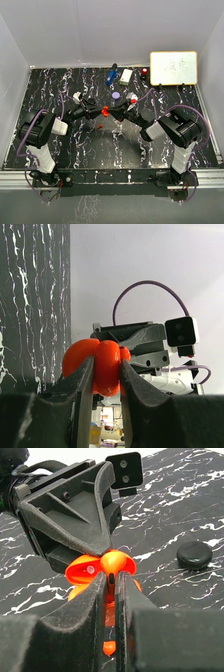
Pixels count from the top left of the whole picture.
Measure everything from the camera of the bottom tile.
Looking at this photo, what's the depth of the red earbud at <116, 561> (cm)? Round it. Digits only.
15
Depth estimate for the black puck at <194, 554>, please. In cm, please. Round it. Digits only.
32
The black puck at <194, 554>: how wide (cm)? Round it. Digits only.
5
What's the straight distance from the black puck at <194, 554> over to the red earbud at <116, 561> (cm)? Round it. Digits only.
20
